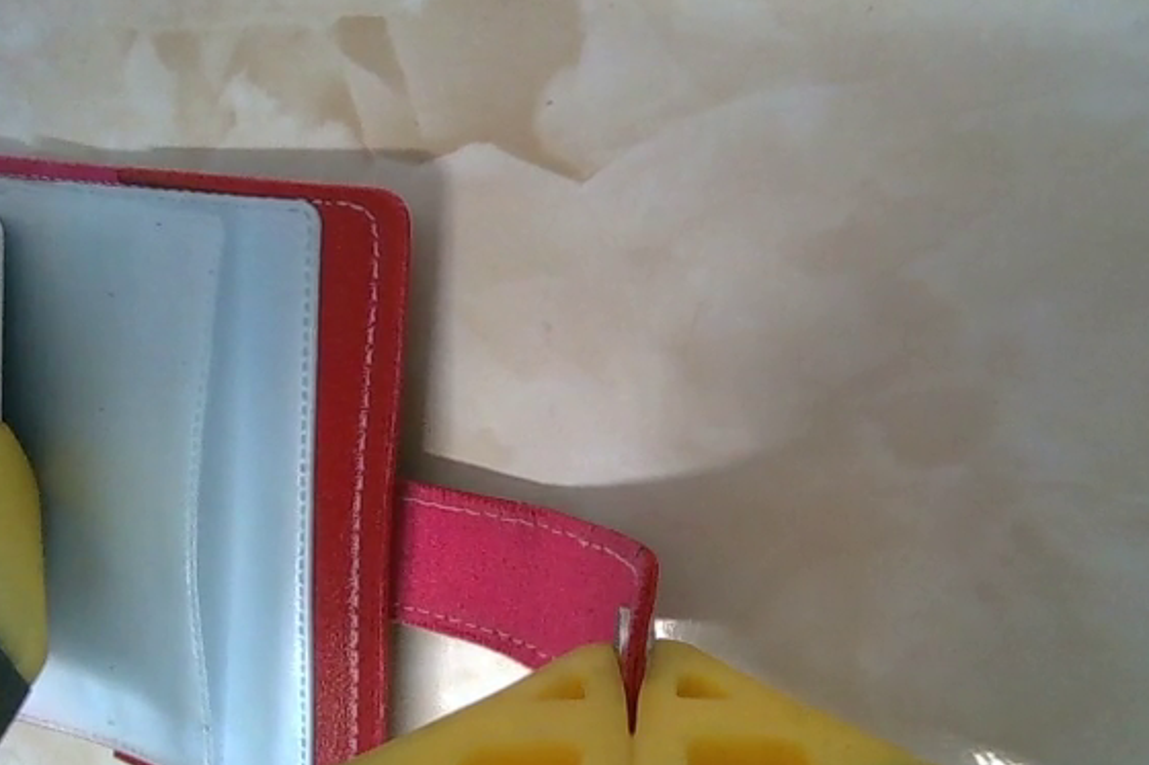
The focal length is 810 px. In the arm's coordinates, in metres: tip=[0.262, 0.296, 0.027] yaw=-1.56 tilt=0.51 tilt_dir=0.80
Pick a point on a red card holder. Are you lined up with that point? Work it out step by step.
Red card holder: pixel (532, 583)
Spot straight below the gripper: (683, 632)
Error right in the picture: about -0.022 m
Error up in the picture: about 0.005 m
Picture right, in the arm's axes = (cos(yaw), sin(yaw)) = (cos(-1.56), sin(-1.56)) = (0.011, -1.000)
Picture up, in the arm's axes = (-sin(yaw), cos(yaw)) = (1.000, 0.011)
Move = error right * picture right + error up * picture up = -0.022 * (0.011, -1.000) + 0.005 * (1.000, 0.011) = (0.005, 0.022) m
New position = tip + move = (0.262, 0.296) + (0.005, 0.022) = (0.267, 0.318) m
Length of the move = sqrt(0.005^2 + 0.022^2) = 0.023 m
Lined up (within 0.02 m)? 0.023 >= 0.02, so no
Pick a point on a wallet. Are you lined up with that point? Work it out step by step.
Wallet: pixel (204, 325)
Spot straight below the gripper: (683, 632)
Error right in the picture: about -0.074 m
Error up in the picture: about 0.042 m
Picture right, in the arm's axes = (cos(yaw), sin(yaw)) = (cos(-1.56), sin(-1.56)) = (0.011, -1.000)
Picture up, in the arm's axes = (-sin(yaw), cos(yaw)) = (1.000, 0.011)
Move = error right * picture right + error up * picture up = -0.074 * (0.011, -1.000) + 0.042 * (1.000, 0.011) = (0.041, 0.074) m
New position = tip + move = (0.262, 0.296) + (0.041, 0.074) = (0.303, 0.370) m
Length of the move = sqrt(0.041^2 + 0.074^2) = 0.085 m
Lined up (within 0.02 m)? 0.085 >= 0.02, so no
